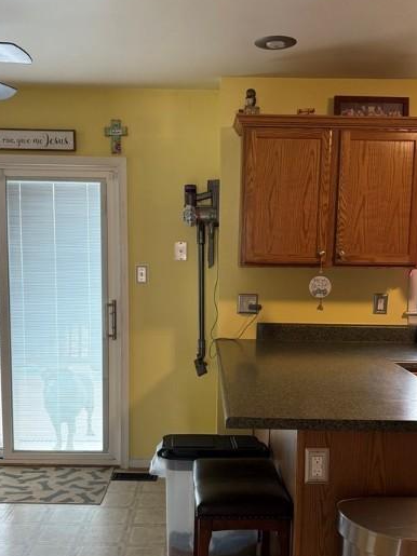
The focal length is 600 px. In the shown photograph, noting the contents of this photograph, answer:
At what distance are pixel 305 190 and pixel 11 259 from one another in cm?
200

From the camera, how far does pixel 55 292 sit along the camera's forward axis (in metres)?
4.03

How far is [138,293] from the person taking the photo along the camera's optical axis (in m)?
4.03

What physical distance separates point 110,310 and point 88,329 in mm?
209

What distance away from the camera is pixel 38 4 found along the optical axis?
8.68 ft

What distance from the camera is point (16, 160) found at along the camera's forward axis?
3.97m

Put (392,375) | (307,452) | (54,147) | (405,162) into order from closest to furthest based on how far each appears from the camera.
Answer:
(307,452) → (392,375) → (405,162) → (54,147)

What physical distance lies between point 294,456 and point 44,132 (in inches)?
110

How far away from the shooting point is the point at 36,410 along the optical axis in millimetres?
4053

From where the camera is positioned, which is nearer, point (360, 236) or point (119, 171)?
point (360, 236)

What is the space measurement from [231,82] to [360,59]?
0.74 metres

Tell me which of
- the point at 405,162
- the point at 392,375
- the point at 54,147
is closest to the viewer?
the point at 392,375

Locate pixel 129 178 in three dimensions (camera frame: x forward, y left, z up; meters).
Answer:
(4.01, 0.52, 0.65)

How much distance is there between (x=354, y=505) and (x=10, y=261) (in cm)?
290

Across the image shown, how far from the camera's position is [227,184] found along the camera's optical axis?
3625 mm

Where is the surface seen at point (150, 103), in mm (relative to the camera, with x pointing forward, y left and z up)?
(3982, 373, 1123)

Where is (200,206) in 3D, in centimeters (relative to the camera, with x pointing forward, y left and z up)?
(377, 5, 44)

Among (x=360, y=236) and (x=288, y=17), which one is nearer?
(x=288, y=17)

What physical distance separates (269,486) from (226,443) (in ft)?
2.21

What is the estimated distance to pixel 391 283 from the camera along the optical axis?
11.9 ft

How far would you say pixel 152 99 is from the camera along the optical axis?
13.1ft

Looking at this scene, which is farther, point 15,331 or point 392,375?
point 15,331

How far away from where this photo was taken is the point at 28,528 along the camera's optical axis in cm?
312
